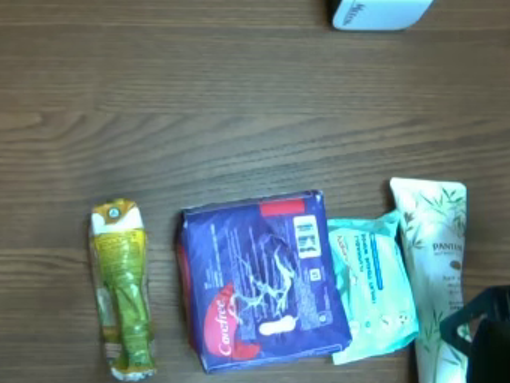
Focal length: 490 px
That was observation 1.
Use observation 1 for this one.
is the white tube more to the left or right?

right

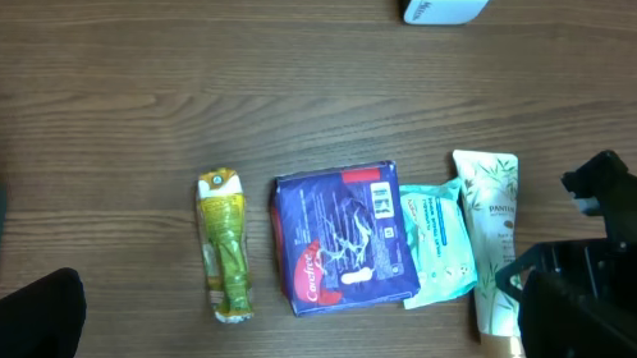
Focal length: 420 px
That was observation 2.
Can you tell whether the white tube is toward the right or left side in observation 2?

right

